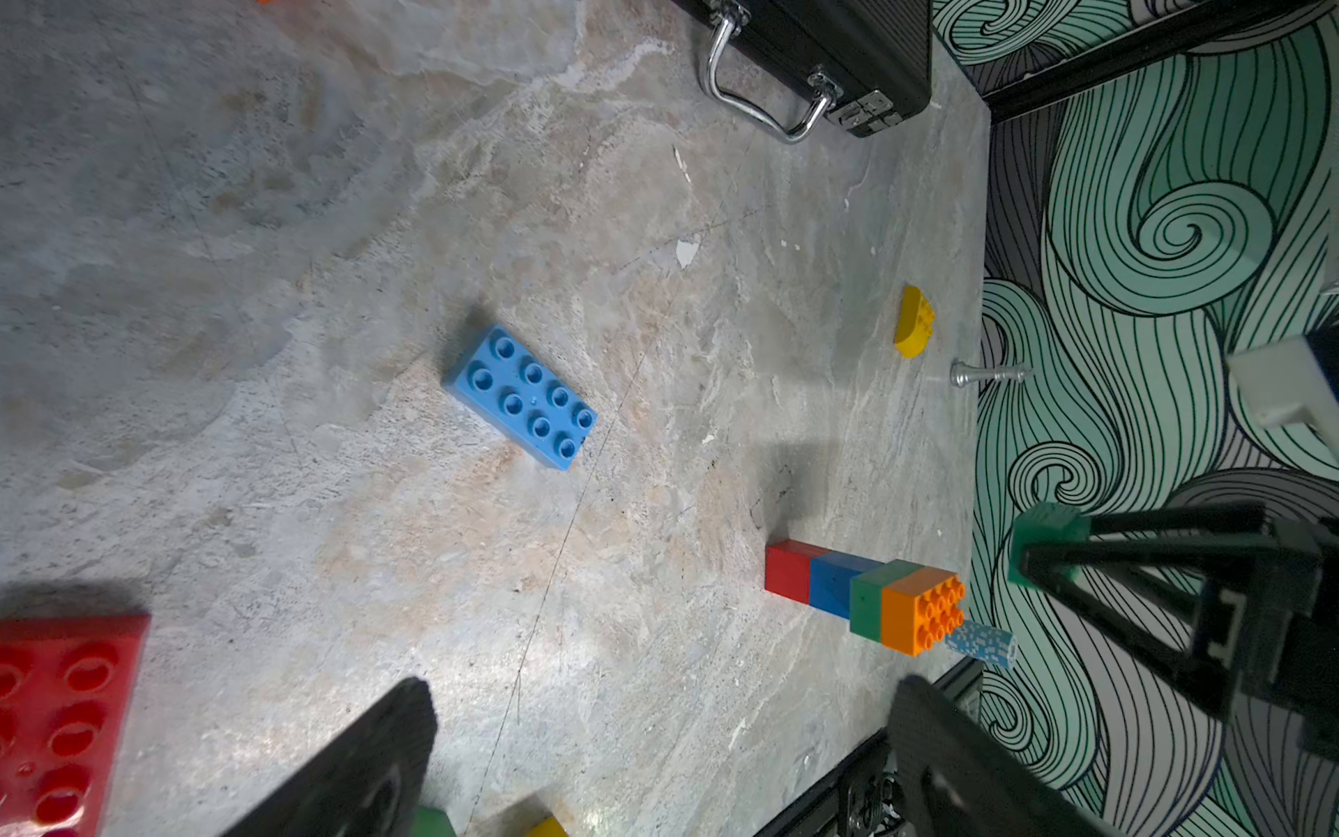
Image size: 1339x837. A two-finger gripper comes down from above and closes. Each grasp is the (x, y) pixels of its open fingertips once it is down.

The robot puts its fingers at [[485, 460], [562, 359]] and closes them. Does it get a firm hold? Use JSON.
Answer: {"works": true}

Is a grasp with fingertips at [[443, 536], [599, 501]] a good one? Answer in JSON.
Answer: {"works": false, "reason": "misses"}

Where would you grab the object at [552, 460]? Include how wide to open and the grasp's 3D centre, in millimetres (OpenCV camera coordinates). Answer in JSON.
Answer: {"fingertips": [[486, 453], [550, 354]], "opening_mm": 54, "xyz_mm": [-67, -11, 223]}

